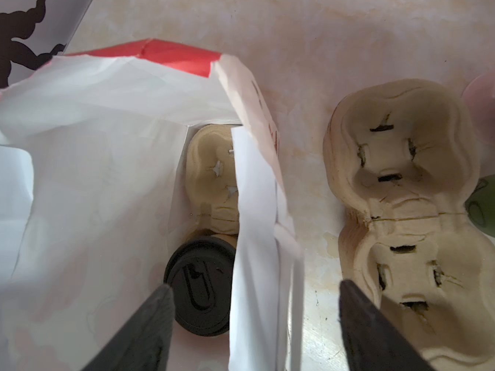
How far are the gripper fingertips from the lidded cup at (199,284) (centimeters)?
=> About 17.0cm.
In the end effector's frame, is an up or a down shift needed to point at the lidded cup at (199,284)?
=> Down.
